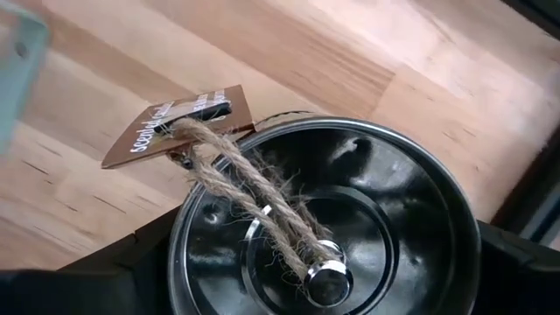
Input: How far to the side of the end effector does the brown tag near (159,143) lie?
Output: Probably 47 millimetres to the left.
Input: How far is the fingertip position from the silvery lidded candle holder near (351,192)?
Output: About 34 millimetres.
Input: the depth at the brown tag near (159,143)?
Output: It's roughly 81 millimetres from the lens.
